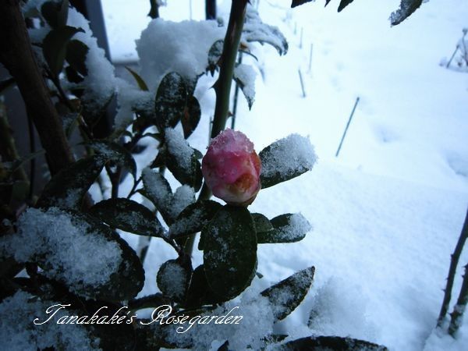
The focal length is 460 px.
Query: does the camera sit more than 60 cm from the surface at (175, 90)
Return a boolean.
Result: False
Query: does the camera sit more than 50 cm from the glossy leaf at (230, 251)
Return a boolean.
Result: False
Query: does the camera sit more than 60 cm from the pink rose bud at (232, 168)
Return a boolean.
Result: False
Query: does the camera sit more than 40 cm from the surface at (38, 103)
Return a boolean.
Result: False
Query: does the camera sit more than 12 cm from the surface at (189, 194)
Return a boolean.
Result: True
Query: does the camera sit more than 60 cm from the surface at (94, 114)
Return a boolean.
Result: False
